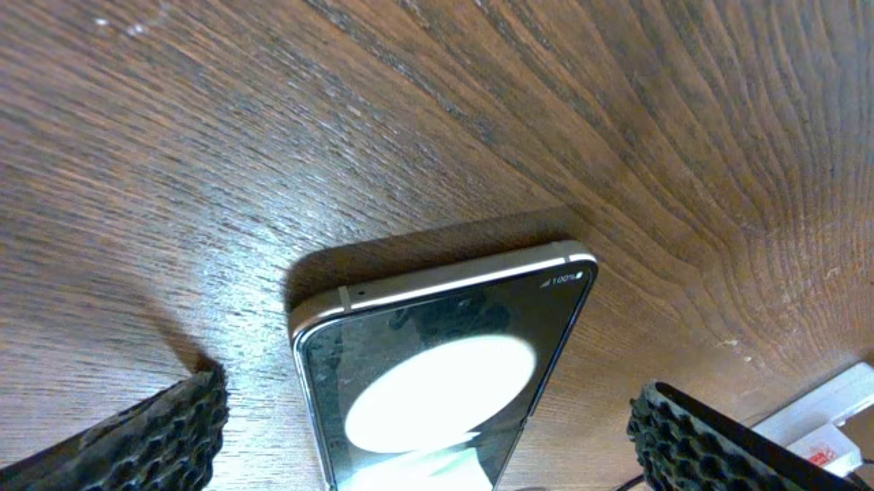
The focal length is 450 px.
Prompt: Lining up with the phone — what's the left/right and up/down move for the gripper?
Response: Left 2 millimeters, up 6 millimeters

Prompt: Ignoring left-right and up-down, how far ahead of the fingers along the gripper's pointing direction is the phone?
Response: 11 millimeters

